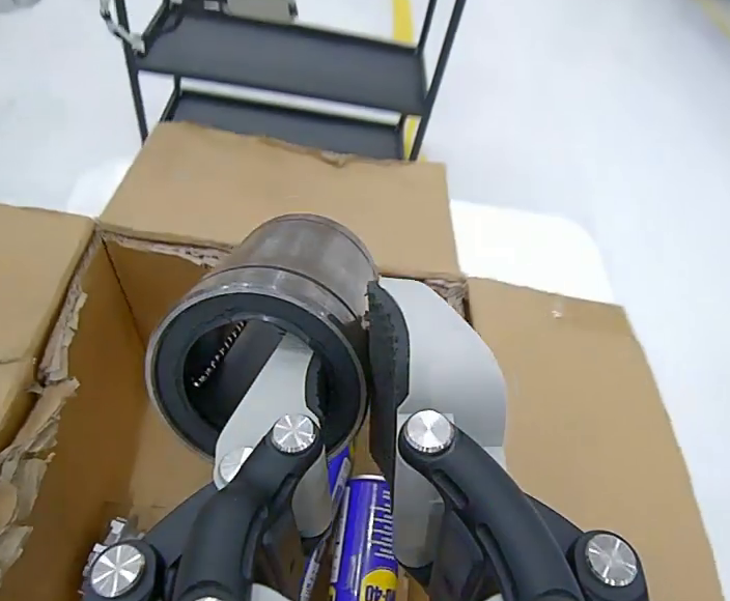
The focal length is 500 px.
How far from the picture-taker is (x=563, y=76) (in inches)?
89.09

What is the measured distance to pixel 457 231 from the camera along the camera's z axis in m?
0.58

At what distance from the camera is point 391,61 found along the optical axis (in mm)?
1495

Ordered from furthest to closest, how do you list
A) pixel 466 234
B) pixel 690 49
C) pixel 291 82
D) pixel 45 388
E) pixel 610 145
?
pixel 690 49 → pixel 610 145 → pixel 291 82 → pixel 466 234 → pixel 45 388

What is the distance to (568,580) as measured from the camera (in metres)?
0.07

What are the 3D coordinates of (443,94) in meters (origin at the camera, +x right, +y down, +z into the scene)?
(0.269, -0.798, 1.988)

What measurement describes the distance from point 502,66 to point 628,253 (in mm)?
1096

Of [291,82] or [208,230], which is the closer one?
[208,230]

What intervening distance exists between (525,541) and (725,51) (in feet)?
12.56

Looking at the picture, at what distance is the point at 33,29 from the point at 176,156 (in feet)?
6.37

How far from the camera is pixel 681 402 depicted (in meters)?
1.30

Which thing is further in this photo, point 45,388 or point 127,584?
point 45,388

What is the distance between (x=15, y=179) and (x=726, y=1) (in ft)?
14.81

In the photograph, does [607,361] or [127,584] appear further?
[607,361]

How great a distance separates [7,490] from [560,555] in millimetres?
248

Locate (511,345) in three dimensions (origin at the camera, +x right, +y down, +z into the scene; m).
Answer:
(0.081, 0.031, 0.298)

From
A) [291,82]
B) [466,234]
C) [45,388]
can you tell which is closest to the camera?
[45,388]

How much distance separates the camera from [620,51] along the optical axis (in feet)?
8.36

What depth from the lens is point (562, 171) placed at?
71.98 inches

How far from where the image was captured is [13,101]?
5.126 feet

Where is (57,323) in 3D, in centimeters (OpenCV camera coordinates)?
(-16.6, 1.5, 27.3)

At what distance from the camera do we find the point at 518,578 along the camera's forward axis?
2.98 inches

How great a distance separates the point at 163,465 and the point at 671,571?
0.34m
